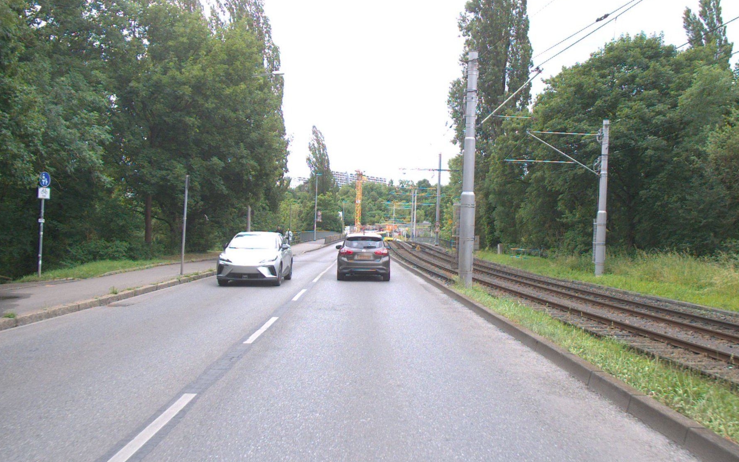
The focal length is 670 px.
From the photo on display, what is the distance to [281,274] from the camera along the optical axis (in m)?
19.7

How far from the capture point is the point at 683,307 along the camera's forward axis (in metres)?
20.8

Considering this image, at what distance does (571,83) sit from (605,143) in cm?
761

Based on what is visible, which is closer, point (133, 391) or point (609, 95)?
point (133, 391)

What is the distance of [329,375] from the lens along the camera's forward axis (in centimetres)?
720

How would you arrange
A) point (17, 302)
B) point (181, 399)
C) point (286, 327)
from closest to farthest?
point (181, 399), point (286, 327), point (17, 302)

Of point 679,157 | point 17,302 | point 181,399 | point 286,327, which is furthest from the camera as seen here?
point 679,157

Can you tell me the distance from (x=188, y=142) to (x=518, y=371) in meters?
24.4

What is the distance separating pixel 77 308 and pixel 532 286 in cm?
1934

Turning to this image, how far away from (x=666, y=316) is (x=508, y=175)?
34.7 meters

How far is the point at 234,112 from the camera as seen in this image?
97.6ft

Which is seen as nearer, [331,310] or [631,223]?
[331,310]

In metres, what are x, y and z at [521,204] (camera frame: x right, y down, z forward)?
(11.56, -1.95, 50.57)

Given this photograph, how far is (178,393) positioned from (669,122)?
104ft

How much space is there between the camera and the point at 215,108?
1147 inches

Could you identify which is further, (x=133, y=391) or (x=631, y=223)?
(x=631, y=223)

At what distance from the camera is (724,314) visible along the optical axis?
1894 centimetres

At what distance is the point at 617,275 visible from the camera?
93.3 feet

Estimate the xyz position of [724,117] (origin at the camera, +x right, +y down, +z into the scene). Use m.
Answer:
(18.36, -5.60, 34.27)

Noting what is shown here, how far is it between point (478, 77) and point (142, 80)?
15.8 meters

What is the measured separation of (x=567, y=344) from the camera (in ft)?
29.0

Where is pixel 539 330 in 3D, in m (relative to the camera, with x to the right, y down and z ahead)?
(2.54, 1.42, 9.95)

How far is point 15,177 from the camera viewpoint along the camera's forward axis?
1639cm
